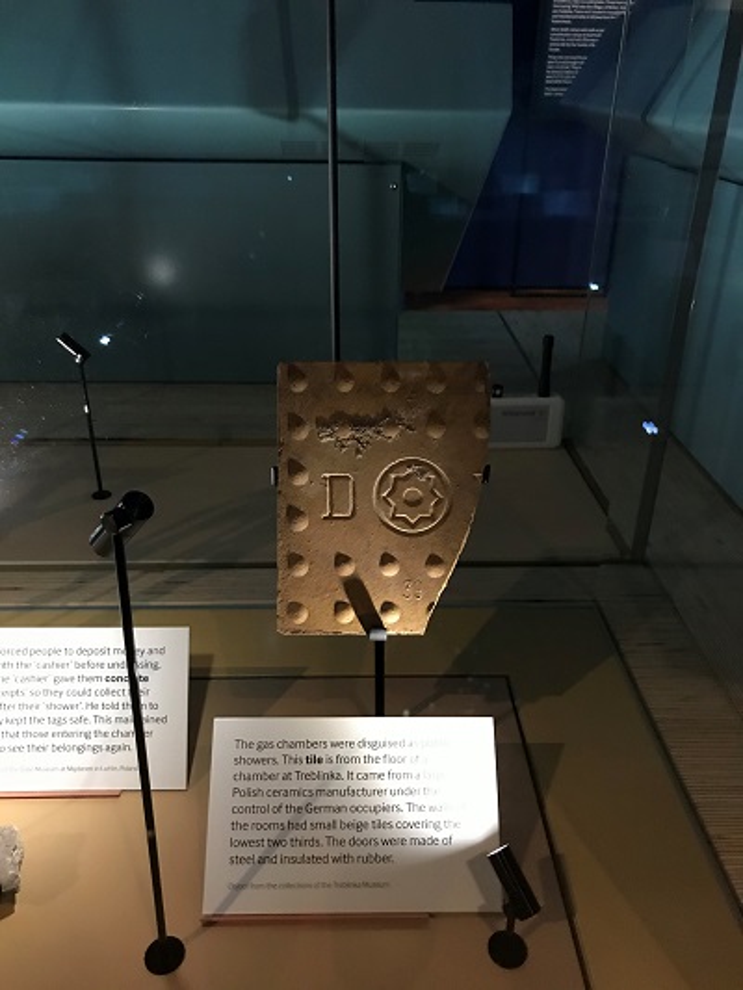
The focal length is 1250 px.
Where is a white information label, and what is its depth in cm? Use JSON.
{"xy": [351, 818], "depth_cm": 66.6}
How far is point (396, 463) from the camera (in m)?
0.679
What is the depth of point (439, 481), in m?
0.685
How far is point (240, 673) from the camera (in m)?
0.834
